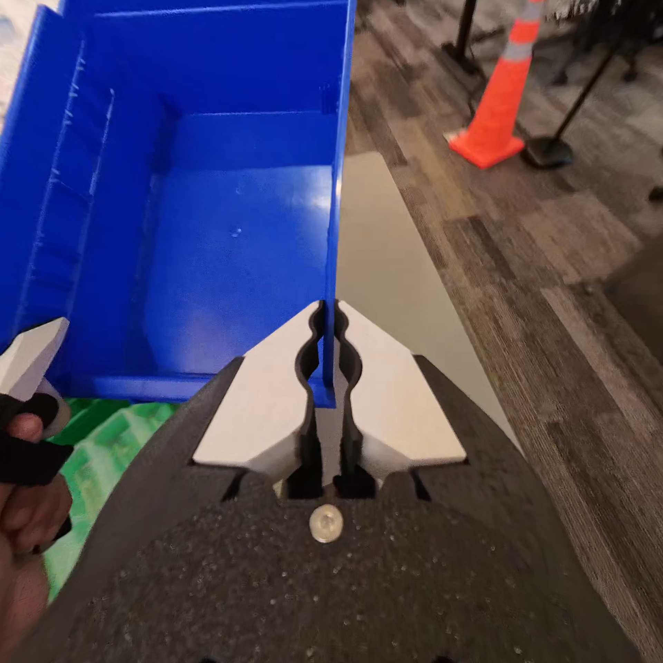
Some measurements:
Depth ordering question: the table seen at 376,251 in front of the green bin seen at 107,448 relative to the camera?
No.
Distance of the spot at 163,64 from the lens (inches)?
9.1 in.
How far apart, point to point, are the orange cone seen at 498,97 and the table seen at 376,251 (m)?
1.491 m.
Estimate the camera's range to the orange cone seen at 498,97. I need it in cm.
136.1 cm.
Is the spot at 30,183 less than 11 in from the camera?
Yes.
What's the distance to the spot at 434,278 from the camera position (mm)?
480 mm.
